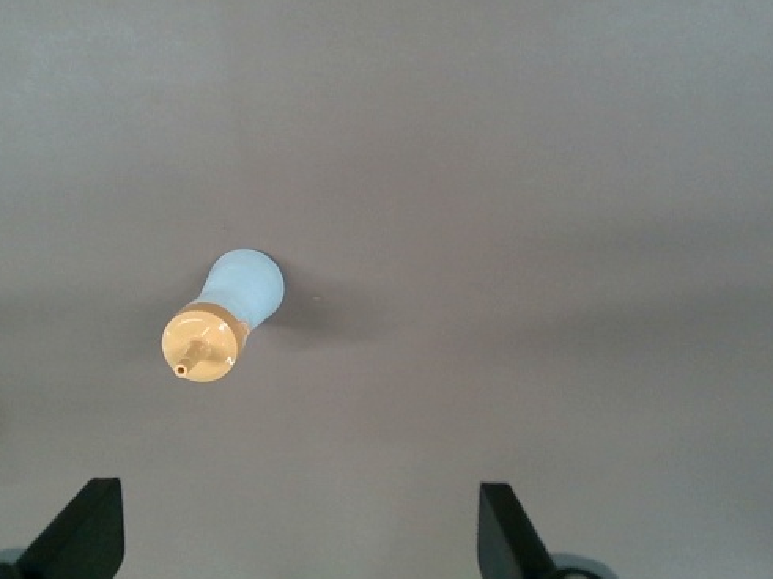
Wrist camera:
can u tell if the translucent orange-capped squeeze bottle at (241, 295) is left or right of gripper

That's left.

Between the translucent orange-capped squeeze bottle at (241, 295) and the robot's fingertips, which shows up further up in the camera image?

The translucent orange-capped squeeze bottle at (241, 295) is further up in the camera image.

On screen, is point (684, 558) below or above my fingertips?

In the image, point (684, 558) is below the fingertips.

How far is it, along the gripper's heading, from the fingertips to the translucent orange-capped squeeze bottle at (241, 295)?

About 0.306 m.

